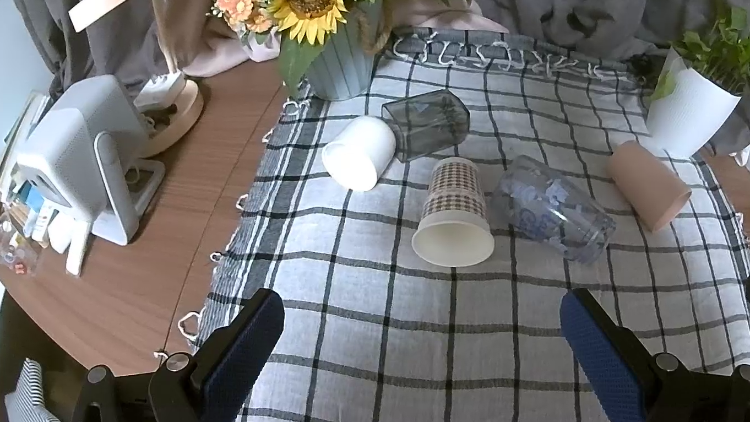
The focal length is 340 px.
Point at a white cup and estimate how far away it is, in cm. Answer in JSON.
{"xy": [360, 160], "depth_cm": 35.0}
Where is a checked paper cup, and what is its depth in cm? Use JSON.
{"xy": [454, 215], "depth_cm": 28.9}
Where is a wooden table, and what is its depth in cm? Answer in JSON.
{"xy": [206, 163], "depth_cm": 41.7}
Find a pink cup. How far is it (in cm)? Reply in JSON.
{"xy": [649, 185], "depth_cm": 33.8}
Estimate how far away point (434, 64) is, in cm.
55.6
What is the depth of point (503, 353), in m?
0.280
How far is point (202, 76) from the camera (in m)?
0.552
